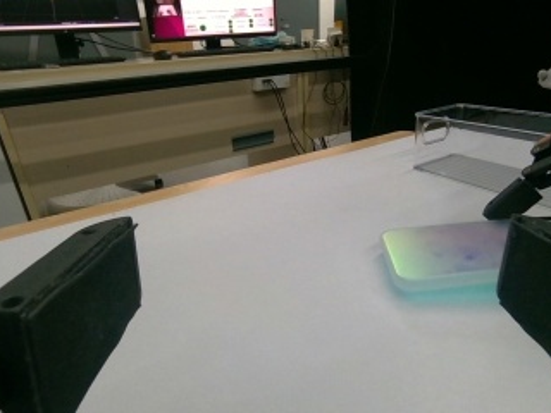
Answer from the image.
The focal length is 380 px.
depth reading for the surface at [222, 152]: 5.4 feet.
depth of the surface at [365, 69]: 5.0 feet.
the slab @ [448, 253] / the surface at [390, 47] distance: 4.5 feet.
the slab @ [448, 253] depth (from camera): 0.9 feet.
